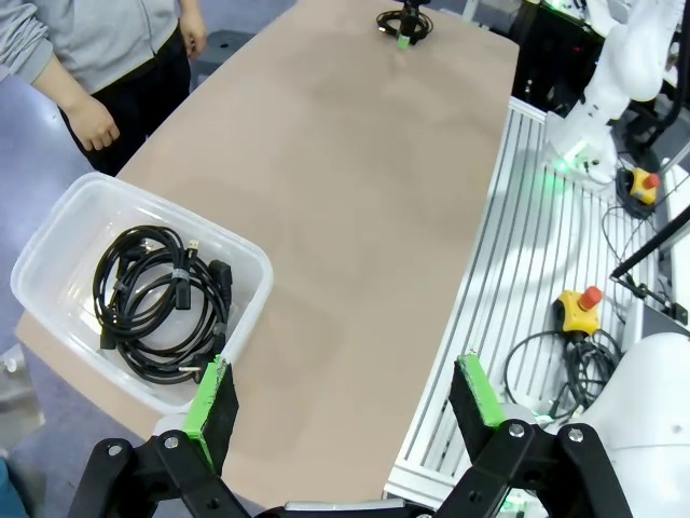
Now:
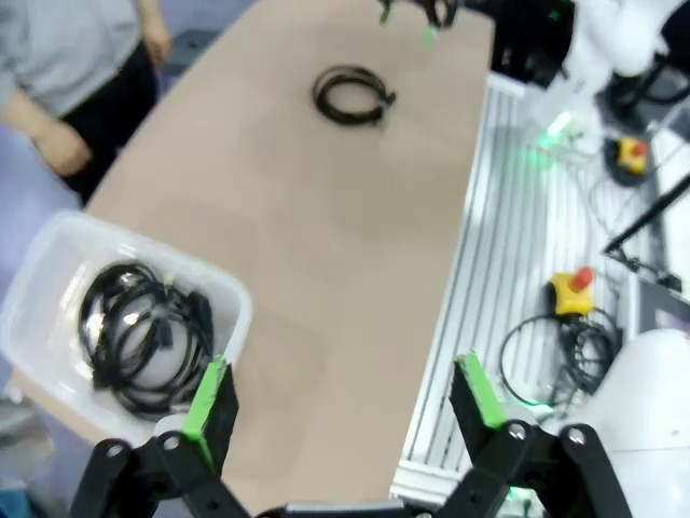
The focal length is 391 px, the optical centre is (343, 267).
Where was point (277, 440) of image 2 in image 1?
[279, 419]
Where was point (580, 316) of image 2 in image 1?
[586, 336]
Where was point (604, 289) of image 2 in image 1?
[610, 314]
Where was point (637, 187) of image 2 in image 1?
[648, 217]
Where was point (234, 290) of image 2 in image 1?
[257, 260]
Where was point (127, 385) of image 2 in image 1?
[136, 347]
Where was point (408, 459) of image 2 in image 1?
[404, 458]
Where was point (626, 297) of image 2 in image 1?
[632, 322]
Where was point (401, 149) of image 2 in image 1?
[425, 155]
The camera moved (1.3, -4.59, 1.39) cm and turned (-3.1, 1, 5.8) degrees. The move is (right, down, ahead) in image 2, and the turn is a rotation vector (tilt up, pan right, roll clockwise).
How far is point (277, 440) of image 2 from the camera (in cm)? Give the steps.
In image 1: (279, 419)
Lens distortion: too large to triangulate
Estimated depth ≈ 45.6 cm
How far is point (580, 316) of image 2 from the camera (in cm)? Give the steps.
In image 1: (586, 336)
Lens distortion: too large to triangulate
Estimated depth ≈ 67.0 cm
